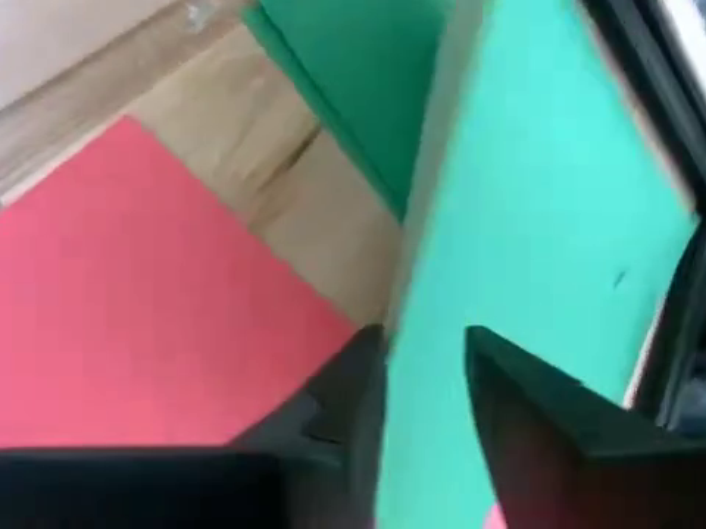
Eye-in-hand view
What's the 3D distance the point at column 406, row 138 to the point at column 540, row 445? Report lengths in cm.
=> The distance separating the point at column 406, row 138 and the point at column 540, row 445 is roughly 18.6 cm.
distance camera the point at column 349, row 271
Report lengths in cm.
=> The z-distance from the camera to the point at column 349, row 271 is 20.3 cm.
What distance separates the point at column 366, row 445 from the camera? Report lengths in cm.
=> The point at column 366, row 445 lies at roughly 6.7 cm from the camera.
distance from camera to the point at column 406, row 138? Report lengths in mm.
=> Measured from the camera, the point at column 406, row 138 is 229 mm away.
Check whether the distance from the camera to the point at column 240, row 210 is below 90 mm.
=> No.
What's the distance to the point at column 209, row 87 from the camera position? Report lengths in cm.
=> From the viewpoint of this photo, the point at column 209, row 87 is 18.1 cm away.
